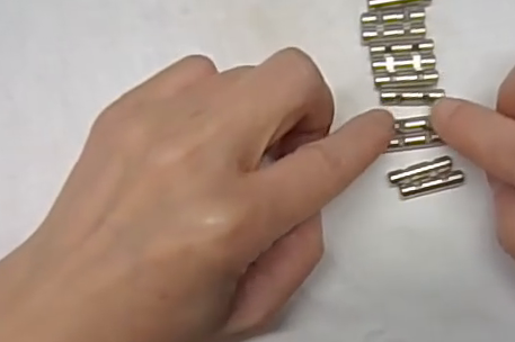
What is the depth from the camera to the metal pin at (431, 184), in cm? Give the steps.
Opposite edges: (399, 193), (464, 177)
True size across the view ≈ 2.2 cm
Size in the image = sqrt((464 - 399)^2 + (193 - 177)^2) = 67 px
Focal length ≈ 640 px
Depth = focal length * true size / size in the image = 640 * 2.2 / 67 = 21.0 cm
